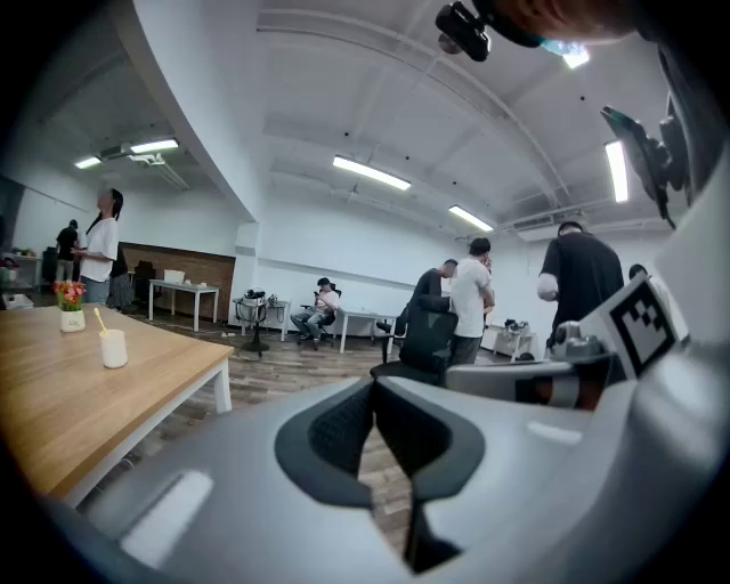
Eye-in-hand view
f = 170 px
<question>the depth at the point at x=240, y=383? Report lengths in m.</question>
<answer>1.30 meters</answer>
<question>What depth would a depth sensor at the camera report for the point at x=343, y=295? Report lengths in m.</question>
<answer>3.65 meters</answer>
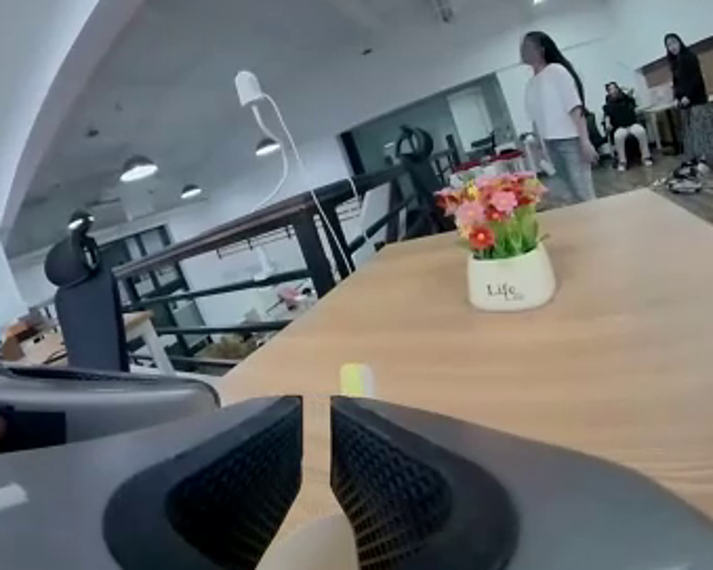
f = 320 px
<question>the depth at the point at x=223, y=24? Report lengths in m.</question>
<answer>2.56 meters</answer>
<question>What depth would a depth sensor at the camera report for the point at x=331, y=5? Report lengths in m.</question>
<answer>2.97 meters</answer>
